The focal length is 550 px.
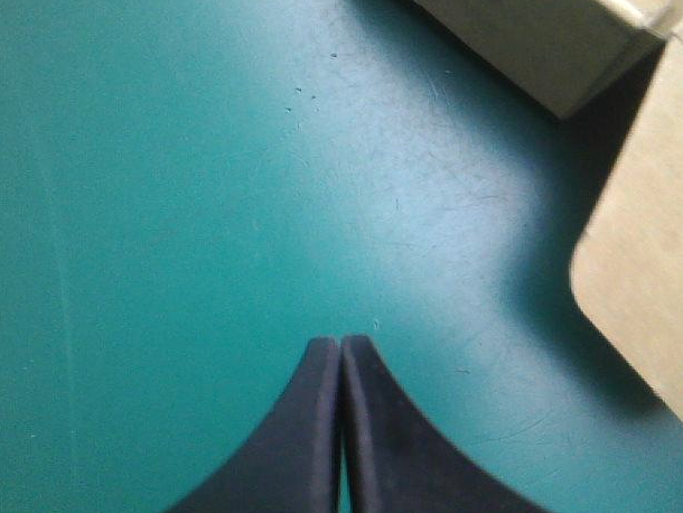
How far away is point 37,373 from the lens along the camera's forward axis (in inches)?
12.68

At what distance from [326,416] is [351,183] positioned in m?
0.232

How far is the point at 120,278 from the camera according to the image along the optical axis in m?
0.321

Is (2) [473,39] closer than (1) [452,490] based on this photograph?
No

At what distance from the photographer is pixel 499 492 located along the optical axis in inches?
2.59

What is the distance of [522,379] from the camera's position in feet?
0.945

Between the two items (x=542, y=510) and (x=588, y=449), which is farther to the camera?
(x=588, y=449)

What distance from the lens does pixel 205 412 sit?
12.11 inches

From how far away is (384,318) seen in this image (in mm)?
300

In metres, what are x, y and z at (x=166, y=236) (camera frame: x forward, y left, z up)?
(0.319, 0.101, 0.011)

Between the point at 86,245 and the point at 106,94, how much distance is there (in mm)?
92

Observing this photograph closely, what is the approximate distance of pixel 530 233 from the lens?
29.4 centimetres

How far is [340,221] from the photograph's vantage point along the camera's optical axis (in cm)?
30.7

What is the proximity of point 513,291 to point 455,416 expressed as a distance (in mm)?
71

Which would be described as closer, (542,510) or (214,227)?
(542,510)

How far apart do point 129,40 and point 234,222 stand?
0.132 meters

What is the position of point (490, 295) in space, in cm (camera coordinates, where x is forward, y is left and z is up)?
(29.3, -7.8, -2.0)

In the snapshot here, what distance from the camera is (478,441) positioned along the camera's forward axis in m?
0.288

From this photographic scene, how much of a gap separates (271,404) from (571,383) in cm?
15.5

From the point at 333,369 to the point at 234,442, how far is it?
0.741ft

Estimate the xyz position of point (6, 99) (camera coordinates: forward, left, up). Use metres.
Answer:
(0.340, 0.208, 0.098)
